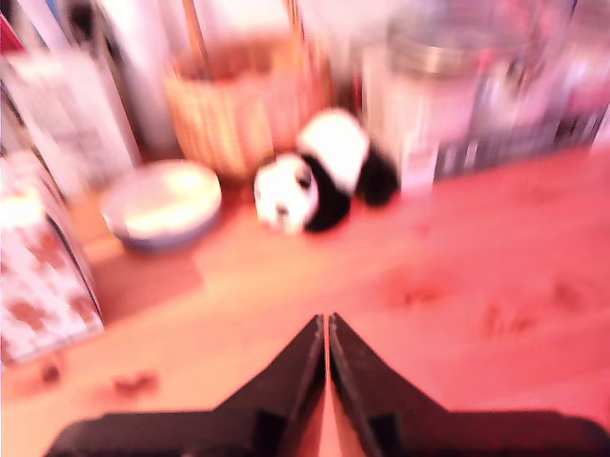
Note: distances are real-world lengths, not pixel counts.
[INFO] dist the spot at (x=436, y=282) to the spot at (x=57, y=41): 44.8 cm
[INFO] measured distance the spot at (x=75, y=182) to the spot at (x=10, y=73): 12.9 cm
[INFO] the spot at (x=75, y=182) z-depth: 50.3 cm
